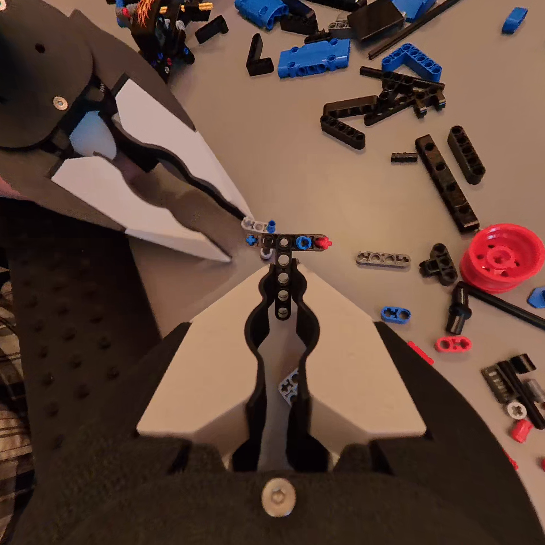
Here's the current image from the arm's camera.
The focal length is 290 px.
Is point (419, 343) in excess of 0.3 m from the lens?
No

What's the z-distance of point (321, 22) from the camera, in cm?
Around 26.8 cm

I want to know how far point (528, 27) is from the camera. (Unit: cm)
Around 20.2 cm

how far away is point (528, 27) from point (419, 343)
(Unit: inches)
Around 8.8 in

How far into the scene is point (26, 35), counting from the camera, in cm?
Around 15.1 cm

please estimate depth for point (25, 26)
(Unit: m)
Around 0.150 m

